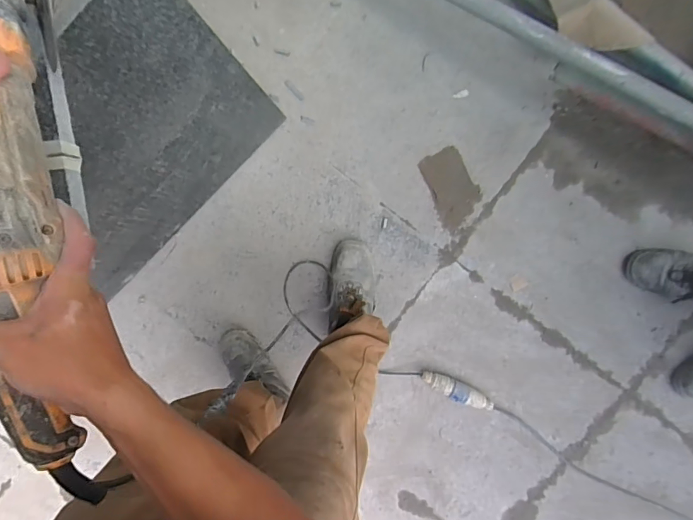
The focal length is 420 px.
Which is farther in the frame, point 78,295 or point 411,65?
point 411,65

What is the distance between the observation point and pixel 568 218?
107.4 centimetres

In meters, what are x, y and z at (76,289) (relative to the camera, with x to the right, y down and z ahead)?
(-0.189, 0.021, 0.293)

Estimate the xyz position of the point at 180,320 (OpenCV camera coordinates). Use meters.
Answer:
(-0.452, 0.164, 1.137)

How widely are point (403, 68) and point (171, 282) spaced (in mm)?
820

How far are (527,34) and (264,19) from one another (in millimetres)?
616

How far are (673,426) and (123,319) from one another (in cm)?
147.4

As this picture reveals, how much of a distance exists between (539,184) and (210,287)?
0.900 metres

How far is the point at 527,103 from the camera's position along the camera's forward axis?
3.445ft

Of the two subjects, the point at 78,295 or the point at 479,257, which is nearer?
the point at 78,295

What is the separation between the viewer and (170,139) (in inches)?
31.25

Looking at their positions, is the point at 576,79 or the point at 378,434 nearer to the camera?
the point at 576,79

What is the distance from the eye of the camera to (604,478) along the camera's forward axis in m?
1.096

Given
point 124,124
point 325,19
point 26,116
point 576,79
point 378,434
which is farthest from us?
point 378,434

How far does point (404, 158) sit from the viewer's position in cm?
107.1

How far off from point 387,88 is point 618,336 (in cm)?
87.3

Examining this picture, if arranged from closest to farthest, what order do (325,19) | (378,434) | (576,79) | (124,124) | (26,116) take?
(26,116), (124,124), (576,79), (325,19), (378,434)

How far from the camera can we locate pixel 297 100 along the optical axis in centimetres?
106.2

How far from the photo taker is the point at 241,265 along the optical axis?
1122mm

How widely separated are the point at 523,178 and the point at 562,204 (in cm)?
12.1

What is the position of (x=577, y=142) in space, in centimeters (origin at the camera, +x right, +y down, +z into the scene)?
(57.9, -29.4, 105.0)

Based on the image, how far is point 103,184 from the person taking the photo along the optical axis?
2.516 ft

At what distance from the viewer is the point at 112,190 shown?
794 millimetres
